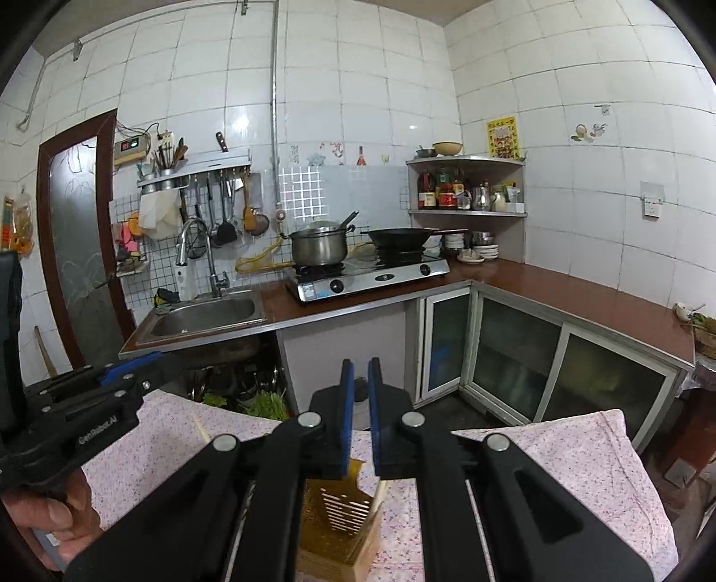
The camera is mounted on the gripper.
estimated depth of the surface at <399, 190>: 1.637 meters.
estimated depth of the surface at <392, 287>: 1.165 meters.
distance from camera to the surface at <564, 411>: 0.840 meters.
